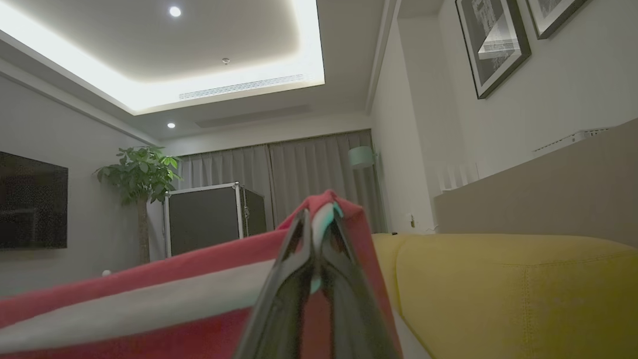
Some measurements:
I'd like to know the distance between the point at (83, 132) and the point at (389, 173).
A: 1.36m
B: 3.06m
C: 2.04m
D: 4.57m
Answer:
B
From where this photo was taken, how far away is the point at (83, 132)?
A: 1.74m
B: 2.79m
Answer:
B
Any idea how far the point at (36, 113) is from the point at (69, 23)?
A: 0.42m
B: 0.22m
C: 0.11m
D: 0.81m
Answer:
D
what depth is the point at (434, 273) at
A: 0.31m
B: 0.53m
C: 0.19m
D: 0.88m
Answer:
D
For the point at (36, 113) and the point at (148, 116), whose distance to the camera is larger?
A: the point at (148, 116)
B: the point at (36, 113)
Answer:
A
